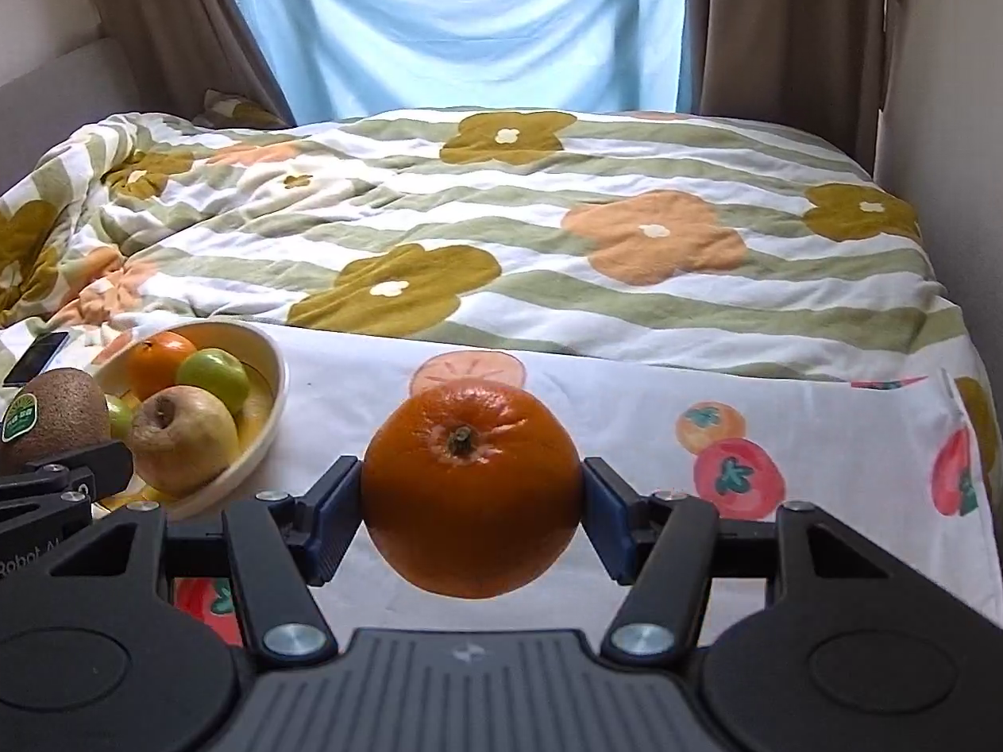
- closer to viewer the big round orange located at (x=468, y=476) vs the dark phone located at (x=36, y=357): The big round orange.
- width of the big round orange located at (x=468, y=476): 0.048m.
